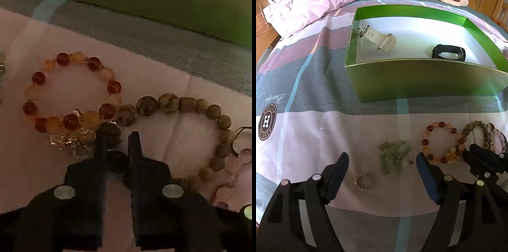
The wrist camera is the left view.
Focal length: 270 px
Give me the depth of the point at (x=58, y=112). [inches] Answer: 5.7 in
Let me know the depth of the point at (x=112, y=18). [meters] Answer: 0.163 m
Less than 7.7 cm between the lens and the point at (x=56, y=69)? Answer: No
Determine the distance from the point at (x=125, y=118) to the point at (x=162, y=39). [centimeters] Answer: 5.8 cm
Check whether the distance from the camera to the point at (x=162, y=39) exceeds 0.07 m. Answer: Yes
